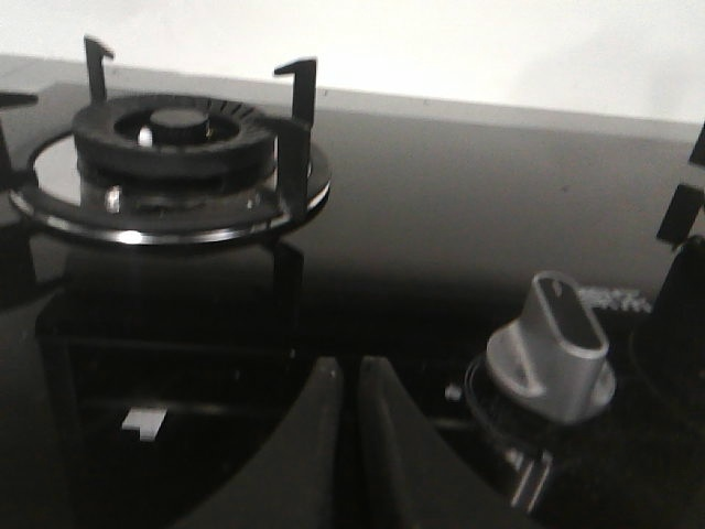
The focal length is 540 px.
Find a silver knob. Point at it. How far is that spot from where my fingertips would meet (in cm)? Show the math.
Where the fingertips would meet: at (351, 396), depth: about 11.6 cm
Silver knob: at (553, 351), depth: about 17.0 cm
Forward = object depth - fingertip depth = 17.0 - 11.6 = 5.4 cm
Right of the fingertips: about 6.3 cm
Down from the fingertips: about 0.1 cm
Distance = sqrt(forward^2 + right^2 + down^2) = sqrt(5.4^2 + 6.3^2 + 0.1^2) = 8.3 cm
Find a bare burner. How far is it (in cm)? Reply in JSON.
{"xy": [171, 154], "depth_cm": 28.3}
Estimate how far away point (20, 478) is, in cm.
15.5
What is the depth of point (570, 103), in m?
0.59
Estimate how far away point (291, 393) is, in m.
0.19
